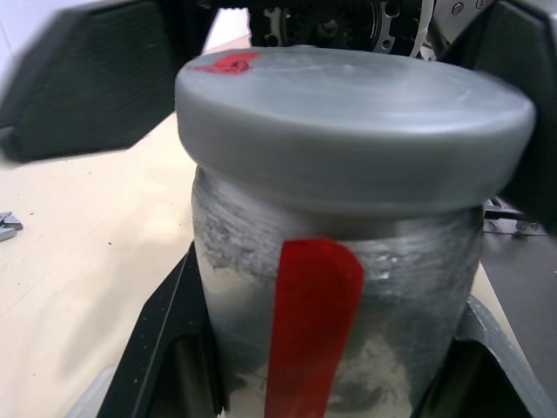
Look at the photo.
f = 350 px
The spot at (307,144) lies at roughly 0.049 m from the camera.
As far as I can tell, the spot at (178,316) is 0.061 m from the camera.
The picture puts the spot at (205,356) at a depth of 0.061 m.
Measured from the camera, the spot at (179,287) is 0.068 m away.
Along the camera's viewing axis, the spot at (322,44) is 0.108 m out.
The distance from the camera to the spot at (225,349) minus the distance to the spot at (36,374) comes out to -0.169 m.
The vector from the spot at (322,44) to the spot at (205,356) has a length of 0.095 m.
